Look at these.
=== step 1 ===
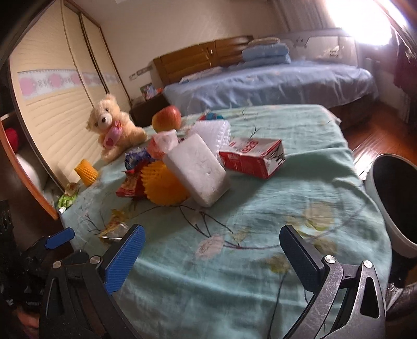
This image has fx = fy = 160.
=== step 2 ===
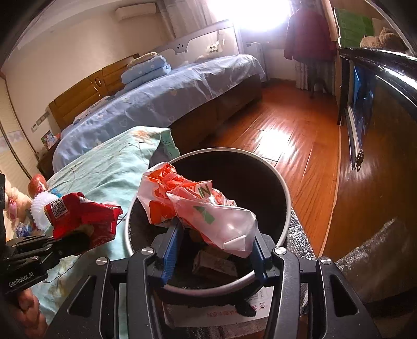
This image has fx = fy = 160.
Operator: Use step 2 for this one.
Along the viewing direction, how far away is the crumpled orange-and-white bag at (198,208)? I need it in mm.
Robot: 100mm
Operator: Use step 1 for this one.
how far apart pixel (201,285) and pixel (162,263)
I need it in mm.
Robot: 55mm
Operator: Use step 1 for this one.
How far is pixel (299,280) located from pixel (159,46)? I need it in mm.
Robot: 2857mm
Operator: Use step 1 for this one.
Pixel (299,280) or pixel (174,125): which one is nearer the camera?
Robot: Pixel (299,280)
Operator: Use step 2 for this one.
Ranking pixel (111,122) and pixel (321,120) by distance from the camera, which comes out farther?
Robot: Pixel (321,120)
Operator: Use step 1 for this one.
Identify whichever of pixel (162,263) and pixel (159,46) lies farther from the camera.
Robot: Pixel (159,46)
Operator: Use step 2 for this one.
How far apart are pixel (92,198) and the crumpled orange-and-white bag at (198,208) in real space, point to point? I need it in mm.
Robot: 198mm
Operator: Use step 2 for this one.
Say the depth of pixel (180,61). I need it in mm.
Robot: 1797mm
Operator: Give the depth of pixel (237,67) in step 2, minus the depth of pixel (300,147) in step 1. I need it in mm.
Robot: 802mm
